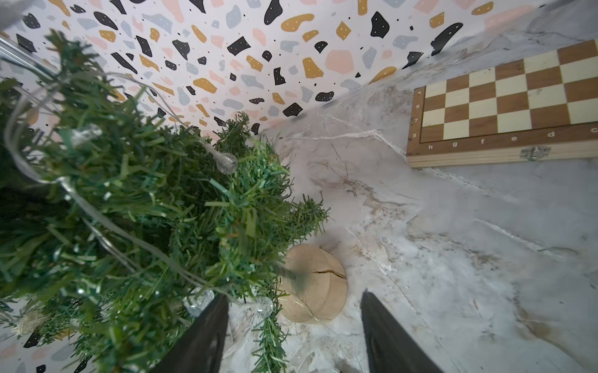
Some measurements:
estimated depth of the spot at pixel (162, 61): 20.7 inches.
distance from the spot at pixel (285, 347) to the spot at pixel (243, 315): 4.2 inches.
depth to the spot at pixel (265, 26): 16.5 inches.
farther target (the spot at pixel (120, 153), the spot at pixel (537, 293)): The spot at pixel (537, 293).
measured depth of the spot at pixel (285, 347): 12.1 inches.
distance camera to the spot at pixel (360, 167): 14.4 inches.
